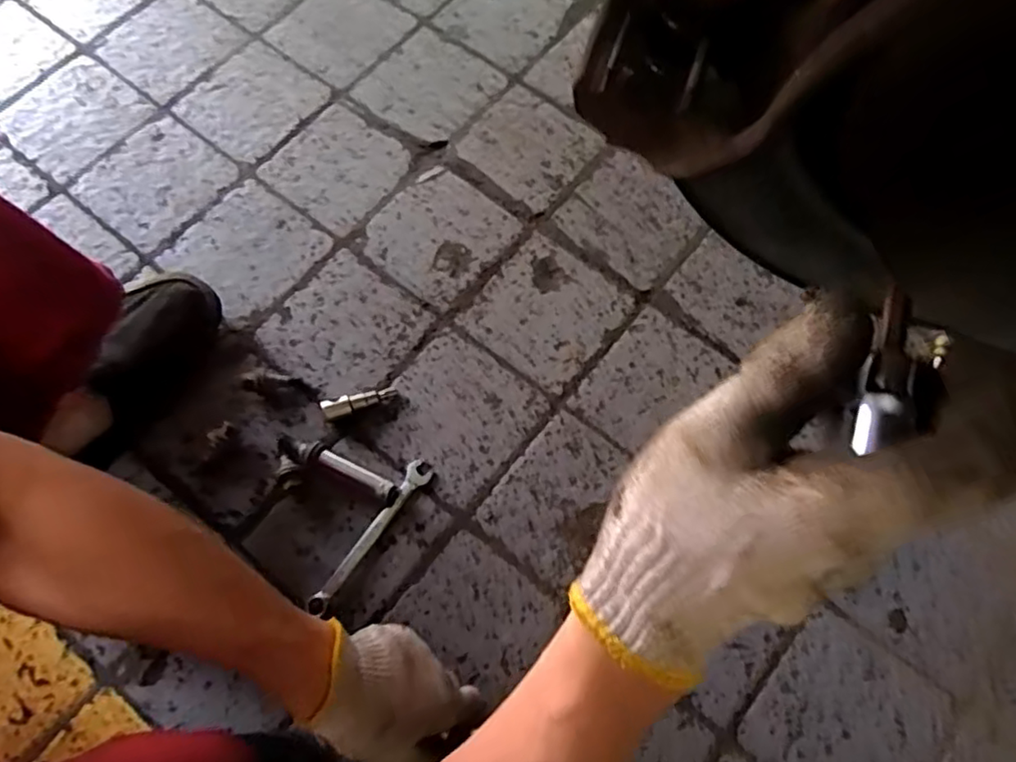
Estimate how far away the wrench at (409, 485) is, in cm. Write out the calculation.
Edge pixels: (428, 463), (309, 610)
Physical size across the view ≈ 18.3 cm
Size in the image = √((428 − 309)² + (610 − 463)²) = 189 px
Focal length ≈ 650 px
Distance from the camera = focal length × physical size / size in the image = 650 × 18.3 / 189 = 62.9 cm
